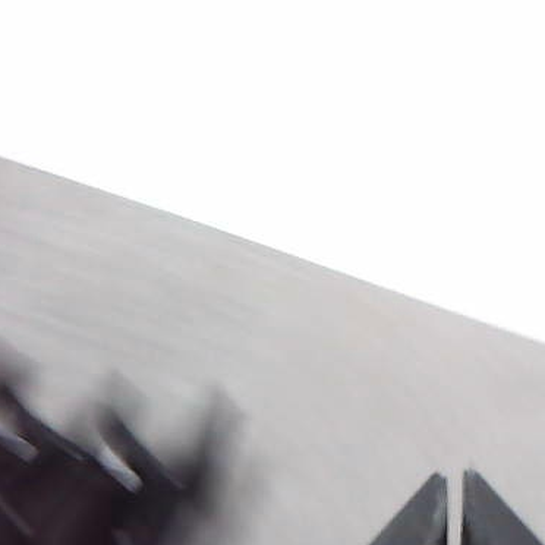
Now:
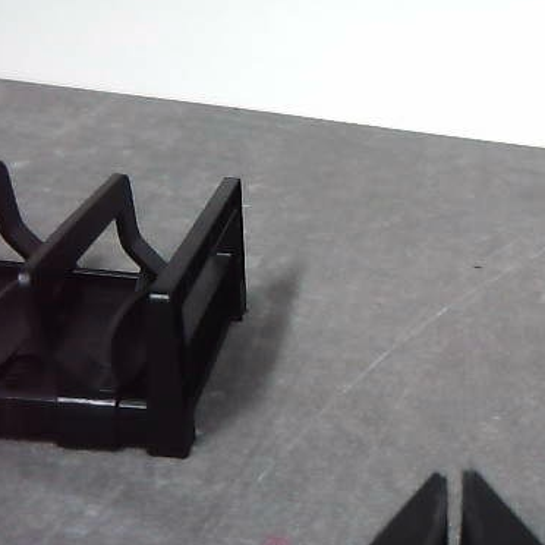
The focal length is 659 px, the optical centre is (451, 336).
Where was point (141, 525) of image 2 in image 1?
out of view
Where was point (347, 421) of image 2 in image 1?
out of view
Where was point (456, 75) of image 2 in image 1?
[444, 232]
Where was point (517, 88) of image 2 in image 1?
[498, 254]
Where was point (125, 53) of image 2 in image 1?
[134, 154]
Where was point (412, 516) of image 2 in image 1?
on the gripper
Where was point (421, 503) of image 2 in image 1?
on the gripper
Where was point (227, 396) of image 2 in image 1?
out of view
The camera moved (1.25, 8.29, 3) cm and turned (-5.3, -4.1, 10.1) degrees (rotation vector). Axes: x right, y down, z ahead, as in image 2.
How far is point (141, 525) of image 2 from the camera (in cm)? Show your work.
Match in image 1: out of view, so can't triangulate
Depth by eye ~ 24.6 cm
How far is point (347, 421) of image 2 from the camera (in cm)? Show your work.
Match in image 1: out of view, so can't triangulate
Depth by eye ~ 30.9 cm
